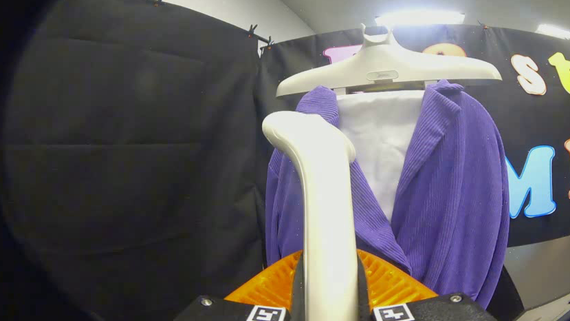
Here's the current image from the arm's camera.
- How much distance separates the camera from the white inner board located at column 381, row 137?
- 0.275 m.
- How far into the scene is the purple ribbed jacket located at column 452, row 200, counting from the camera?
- 0.205 m.
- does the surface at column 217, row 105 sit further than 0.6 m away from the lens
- Yes.
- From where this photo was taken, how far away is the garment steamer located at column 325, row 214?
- 0.120 m.
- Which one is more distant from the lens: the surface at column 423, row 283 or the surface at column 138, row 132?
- The surface at column 138, row 132.
